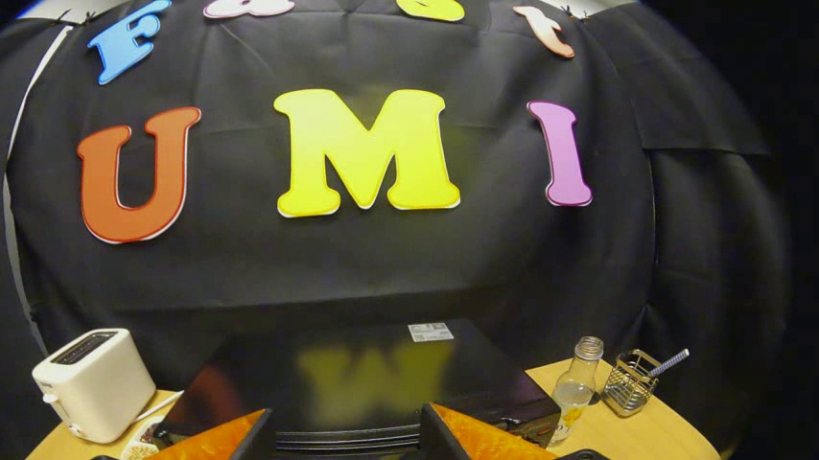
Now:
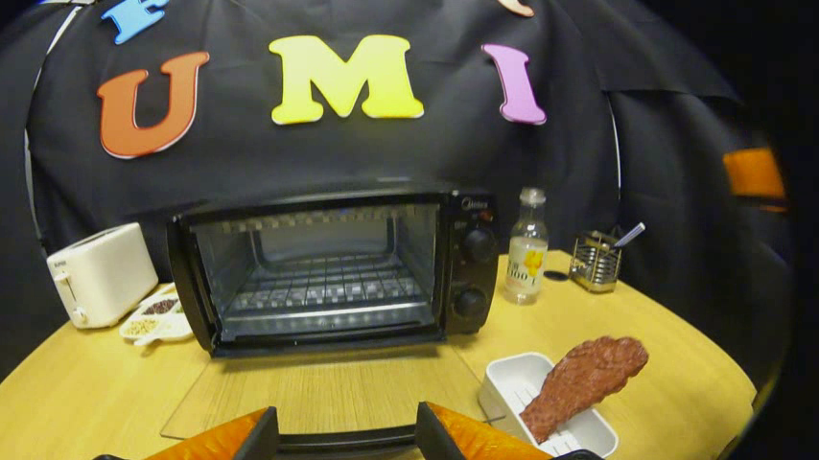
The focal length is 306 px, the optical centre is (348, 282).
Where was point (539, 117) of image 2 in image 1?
[585, 197]
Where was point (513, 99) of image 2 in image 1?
[560, 176]
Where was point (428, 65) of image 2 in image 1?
[464, 132]
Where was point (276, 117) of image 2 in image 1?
[283, 208]
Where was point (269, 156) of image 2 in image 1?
[274, 258]
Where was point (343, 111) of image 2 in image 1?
[365, 201]
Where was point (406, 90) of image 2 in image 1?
[440, 170]
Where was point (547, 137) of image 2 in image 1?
[589, 217]
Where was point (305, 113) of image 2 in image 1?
[318, 203]
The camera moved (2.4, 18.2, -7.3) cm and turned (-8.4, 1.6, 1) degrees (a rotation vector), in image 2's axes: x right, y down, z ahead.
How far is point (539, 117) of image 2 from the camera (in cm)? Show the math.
Match in image 1: (585, 197)
Lens distortion: too large to triangulate
Estimated depth ≈ 57.8 cm
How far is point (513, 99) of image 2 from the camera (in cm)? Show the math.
Match in image 1: (560, 176)
Lens distortion: too large to triangulate
Estimated depth ≈ 56.3 cm
